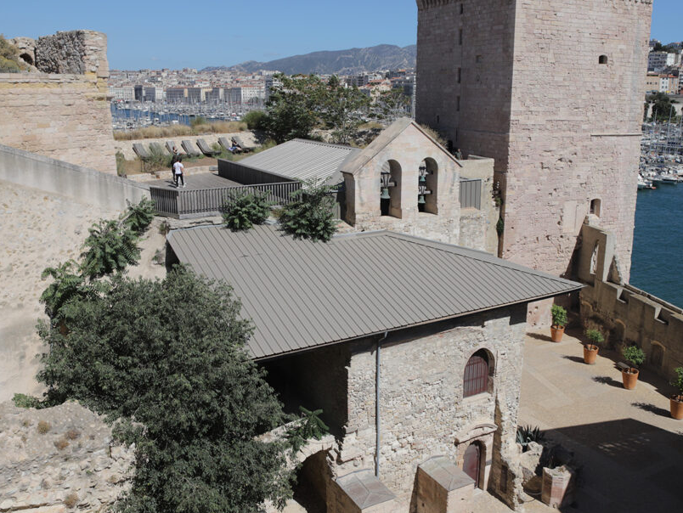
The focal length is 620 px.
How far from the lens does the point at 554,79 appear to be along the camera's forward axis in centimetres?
2639

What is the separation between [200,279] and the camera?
13.1 meters

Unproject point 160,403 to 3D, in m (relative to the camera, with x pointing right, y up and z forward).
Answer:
(-3.25, -2.62, 11.24)

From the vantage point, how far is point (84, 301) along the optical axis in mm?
14198

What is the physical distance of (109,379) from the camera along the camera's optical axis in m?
11.4

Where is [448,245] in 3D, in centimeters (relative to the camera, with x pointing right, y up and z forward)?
(309, 31, 1767)

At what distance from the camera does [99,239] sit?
15004mm

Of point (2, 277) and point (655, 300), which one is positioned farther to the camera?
point (655, 300)

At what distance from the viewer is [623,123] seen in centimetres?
2834

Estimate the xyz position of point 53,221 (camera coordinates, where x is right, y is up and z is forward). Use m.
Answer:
(-6.68, 0.82, 14.51)

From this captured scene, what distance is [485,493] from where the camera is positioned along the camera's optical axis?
17.4m

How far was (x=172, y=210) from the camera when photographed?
55.6 ft

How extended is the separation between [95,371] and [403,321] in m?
6.46

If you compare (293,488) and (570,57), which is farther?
(570,57)

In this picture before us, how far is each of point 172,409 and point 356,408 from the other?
4.80 meters

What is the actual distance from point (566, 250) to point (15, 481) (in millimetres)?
25069

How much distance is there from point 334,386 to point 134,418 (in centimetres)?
504

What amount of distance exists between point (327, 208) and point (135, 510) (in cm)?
898

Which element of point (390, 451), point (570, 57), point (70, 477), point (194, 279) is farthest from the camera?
point (570, 57)

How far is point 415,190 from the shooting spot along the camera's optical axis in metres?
18.5

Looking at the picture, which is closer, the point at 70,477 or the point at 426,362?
the point at 70,477

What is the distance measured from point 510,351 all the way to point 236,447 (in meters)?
8.13

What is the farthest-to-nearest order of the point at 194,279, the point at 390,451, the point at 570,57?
the point at 570,57
the point at 390,451
the point at 194,279
